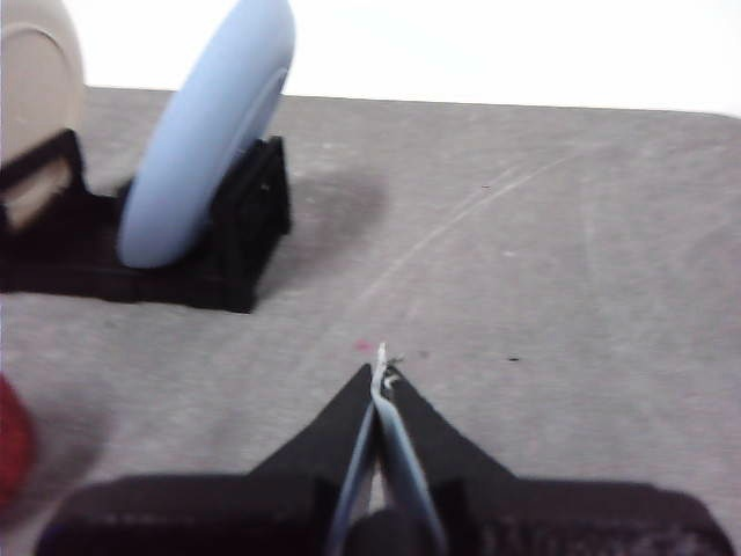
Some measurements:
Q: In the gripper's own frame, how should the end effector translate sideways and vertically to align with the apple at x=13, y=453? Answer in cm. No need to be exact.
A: 16 to the left / 8 down
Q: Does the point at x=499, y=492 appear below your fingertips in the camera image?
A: yes
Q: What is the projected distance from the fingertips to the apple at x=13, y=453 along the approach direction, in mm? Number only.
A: 66
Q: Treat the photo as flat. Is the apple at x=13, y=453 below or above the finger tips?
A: below
